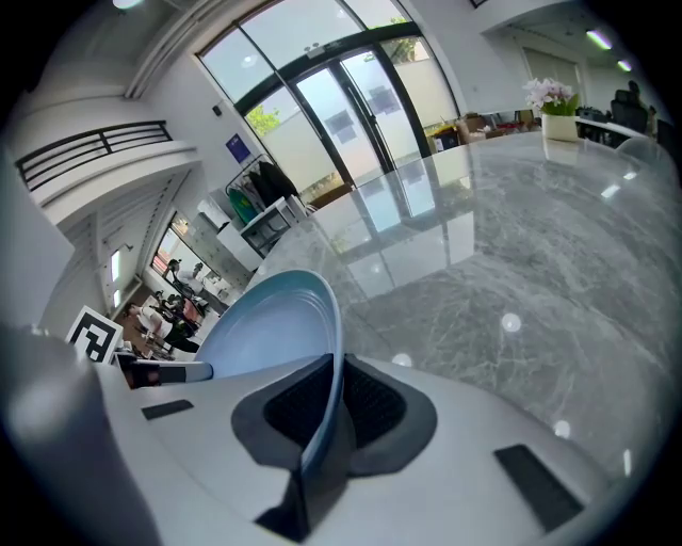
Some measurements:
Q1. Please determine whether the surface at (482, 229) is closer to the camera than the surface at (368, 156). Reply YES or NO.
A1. YES

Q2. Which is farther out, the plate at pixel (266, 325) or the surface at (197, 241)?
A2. surface at (197, 241)

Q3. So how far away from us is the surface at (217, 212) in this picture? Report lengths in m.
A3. 2.30

